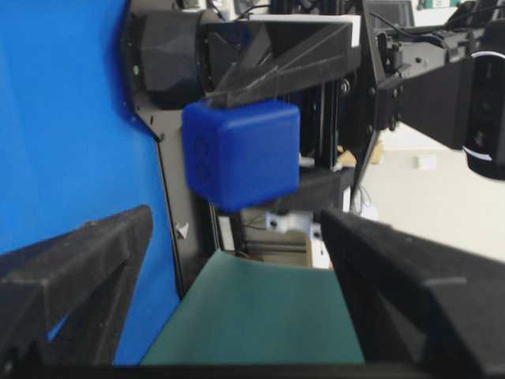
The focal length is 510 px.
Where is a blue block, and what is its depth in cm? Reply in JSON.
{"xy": [241, 150], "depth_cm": 20.9}
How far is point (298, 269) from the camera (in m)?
0.886
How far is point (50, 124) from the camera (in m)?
0.496
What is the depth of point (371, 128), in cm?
30.4
